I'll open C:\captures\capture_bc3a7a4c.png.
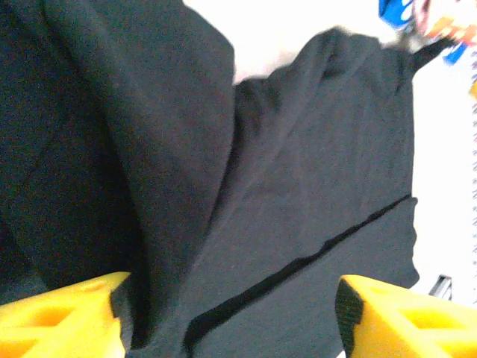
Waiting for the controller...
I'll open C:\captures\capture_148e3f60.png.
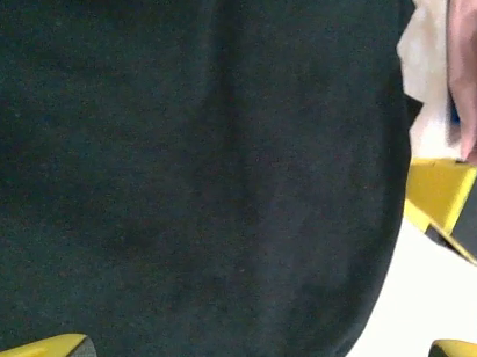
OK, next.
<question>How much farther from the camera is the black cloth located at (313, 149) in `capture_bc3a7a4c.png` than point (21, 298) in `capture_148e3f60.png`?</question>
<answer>4.5 inches.</answer>
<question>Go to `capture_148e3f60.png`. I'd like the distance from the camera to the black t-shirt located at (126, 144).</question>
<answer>6.7 inches.</answer>
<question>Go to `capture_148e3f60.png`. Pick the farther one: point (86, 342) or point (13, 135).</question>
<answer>Point (13, 135).</answer>
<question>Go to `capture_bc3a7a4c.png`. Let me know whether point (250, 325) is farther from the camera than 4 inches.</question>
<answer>Yes.</answer>
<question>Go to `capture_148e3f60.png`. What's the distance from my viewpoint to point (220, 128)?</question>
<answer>7.9 inches.</answer>
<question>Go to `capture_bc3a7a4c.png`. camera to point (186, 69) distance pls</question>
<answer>5.5 inches.</answer>
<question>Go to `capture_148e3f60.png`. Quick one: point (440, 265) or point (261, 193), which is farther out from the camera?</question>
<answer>Point (440, 265).</answer>
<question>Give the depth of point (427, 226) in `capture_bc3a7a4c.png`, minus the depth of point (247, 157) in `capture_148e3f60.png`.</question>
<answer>12.4 inches.</answer>
